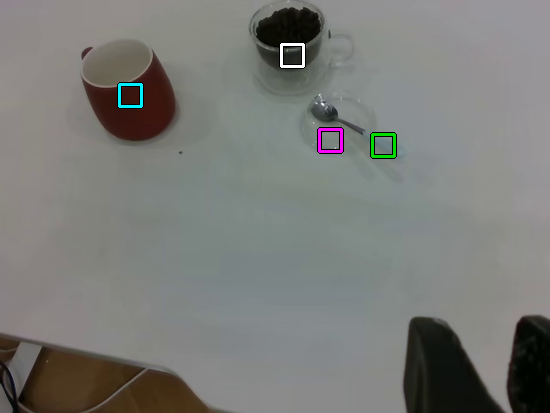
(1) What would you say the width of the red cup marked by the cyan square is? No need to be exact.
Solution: 9 cm
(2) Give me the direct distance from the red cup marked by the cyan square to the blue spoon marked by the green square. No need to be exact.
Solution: 28 cm
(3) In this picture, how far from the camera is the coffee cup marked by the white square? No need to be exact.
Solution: 57 cm
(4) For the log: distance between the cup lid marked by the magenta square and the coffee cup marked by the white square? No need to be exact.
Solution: 10 cm
